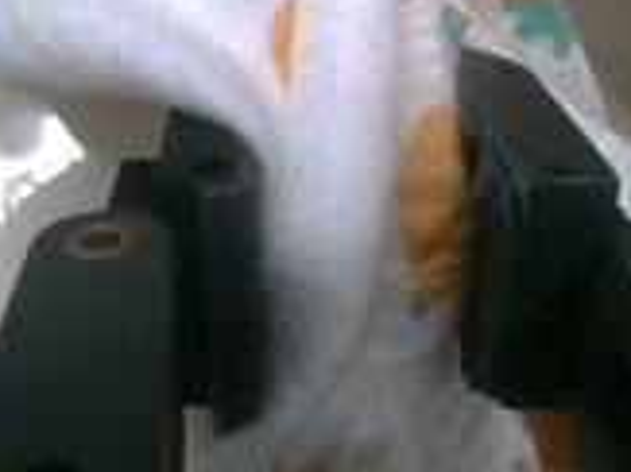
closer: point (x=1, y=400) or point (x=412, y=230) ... Point (x=1, y=400)
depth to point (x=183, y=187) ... 84 mm
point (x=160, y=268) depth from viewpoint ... 76 mm
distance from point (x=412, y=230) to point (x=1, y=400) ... 50 mm
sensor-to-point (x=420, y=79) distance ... 101 mm
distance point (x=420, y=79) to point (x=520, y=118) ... 13 mm
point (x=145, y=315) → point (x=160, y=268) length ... 7 mm
